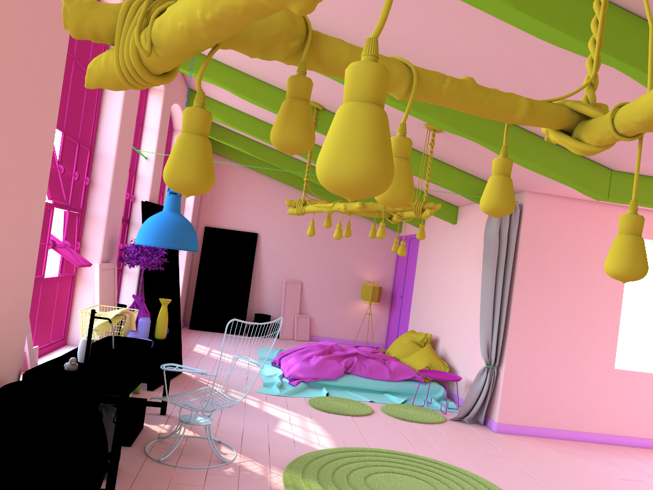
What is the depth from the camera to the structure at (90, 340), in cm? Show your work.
Edge pixels: (92, 308), (88, 363)
Real size across the line of sight ~ 38.4 cm
Apparent size = sqrt((92 - 88)**2 + (363 - 308)**2) = 55 px
Focal length ~ 570 px
Depth = focal length * real size / apparent size = 570 * 38.4 / 55 = 398.0 cm
